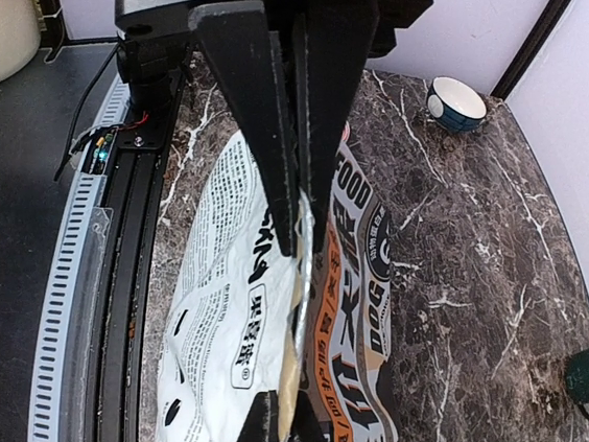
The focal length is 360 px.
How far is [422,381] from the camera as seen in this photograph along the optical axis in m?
0.375

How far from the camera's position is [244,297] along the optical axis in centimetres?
14.1

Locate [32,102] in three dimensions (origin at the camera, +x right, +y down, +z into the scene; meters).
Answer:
(-0.449, -0.206, 0.479)

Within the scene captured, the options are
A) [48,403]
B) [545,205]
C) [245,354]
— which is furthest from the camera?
[545,205]

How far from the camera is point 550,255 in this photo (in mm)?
511

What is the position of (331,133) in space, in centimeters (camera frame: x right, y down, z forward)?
(1.0, -2.4, 9.4)

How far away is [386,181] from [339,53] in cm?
45.1

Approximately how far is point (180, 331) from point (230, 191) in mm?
86

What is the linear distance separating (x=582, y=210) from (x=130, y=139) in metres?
0.798

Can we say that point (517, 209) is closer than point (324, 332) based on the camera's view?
No

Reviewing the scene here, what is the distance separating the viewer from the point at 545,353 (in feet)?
1.365

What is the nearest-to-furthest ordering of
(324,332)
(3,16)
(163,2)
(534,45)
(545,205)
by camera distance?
1. (163,2)
2. (324,332)
3. (3,16)
4. (545,205)
5. (534,45)

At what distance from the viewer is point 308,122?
0.093 metres

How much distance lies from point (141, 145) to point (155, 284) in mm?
205

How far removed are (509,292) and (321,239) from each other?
18.69 inches

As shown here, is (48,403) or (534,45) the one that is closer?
(48,403)

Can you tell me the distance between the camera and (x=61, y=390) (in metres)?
0.294

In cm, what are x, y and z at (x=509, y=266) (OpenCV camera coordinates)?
(33.1, 7.0, 48.1)

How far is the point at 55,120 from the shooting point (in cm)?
46.9

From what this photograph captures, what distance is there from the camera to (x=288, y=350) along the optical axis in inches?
3.46

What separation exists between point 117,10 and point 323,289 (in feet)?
0.406

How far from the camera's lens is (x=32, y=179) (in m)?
0.410

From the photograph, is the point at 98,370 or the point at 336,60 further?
the point at 98,370
